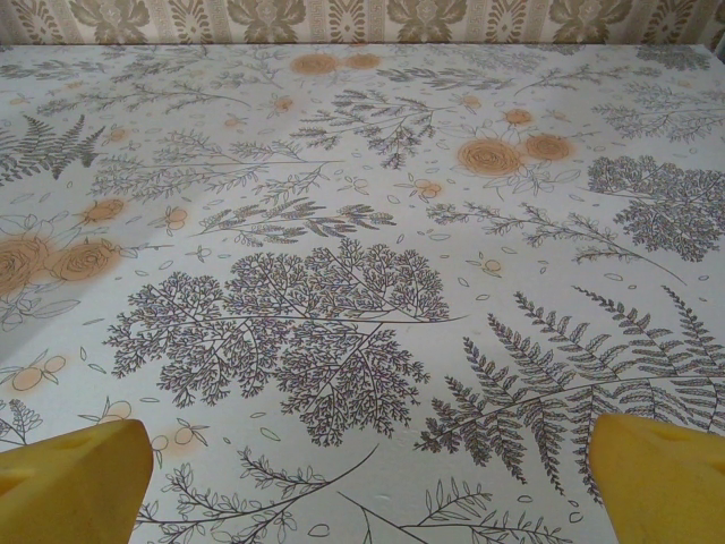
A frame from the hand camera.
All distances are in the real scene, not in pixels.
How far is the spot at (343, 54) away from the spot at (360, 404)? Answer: ~0.32 m
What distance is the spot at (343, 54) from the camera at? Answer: ~0.38 m
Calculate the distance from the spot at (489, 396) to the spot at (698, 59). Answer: ~0.38 m
